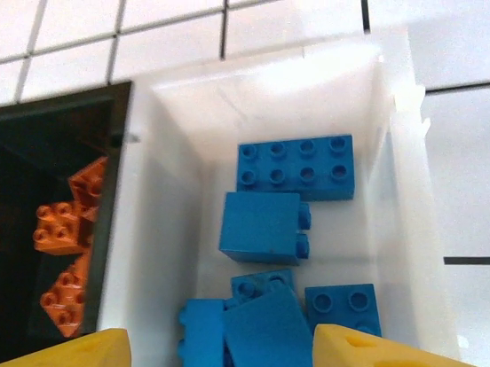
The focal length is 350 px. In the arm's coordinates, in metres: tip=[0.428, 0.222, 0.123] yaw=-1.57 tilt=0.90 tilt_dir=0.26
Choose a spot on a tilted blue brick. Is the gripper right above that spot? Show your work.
Tilted blue brick: at (269, 346)
Spot straight below the gripper: (258, 349)
Gap right in the picture: about 0.004 m
Gap up in the picture: about 0.001 m
Picture right, in the arm's axes = (cos(yaw), sin(yaw)) = (cos(-1.57), sin(-1.57)) = (0.001, -1.000)
Picture up, in the arm's axes = (-sin(yaw), cos(yaw)) = (1.000, 0.001)
Move = gap right * picture right + gap up * picture up = 0.004 * (0.001, -1.000) + 0.001 * (1.000, 0.001) = (0.001, -0.004) m
Target = tip + move = (0.428, 0.222) + (0.001, -0.004) = (0.429, 0.218) m
Length of the move = sqrt(0.001^2 + (-0.004)^2) = 0.004 m
Lined up (within 0.02 m)? 0.004 < 0.02, so yes
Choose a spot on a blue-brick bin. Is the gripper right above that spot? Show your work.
Blue-brick bin: at (185, 133)
Spot straight below the gripper: (258, 349)
Gap right in the picture: about -0.036 m
Gap up in the picture: about 0.115 m
Picture right, in the arm's axes = (cos(yaw), sin(yaw)) = (cos(-1.57), sin(-1.57)) = (0.001, -1.000)
Picture up, in the arm's axes = (-sin(yaw), cos(yaw)) = (1.000, 0.001)
Move = gap right * picture right + gap up * picture up = -0.036 * (0.001, -1.000) + 0.115 * (1.000, 0.001) = (0.115, 0.036) m
Target = tip + move = (0.428, 0.222) + (0.115, 0.036) = (0.543, 0.258) m
Length of the move = sqrt(0.115^2 + 0.036^2) = 0.121 m
Lined up (within 0.02 m)? 0.121 >= 0.02, so no
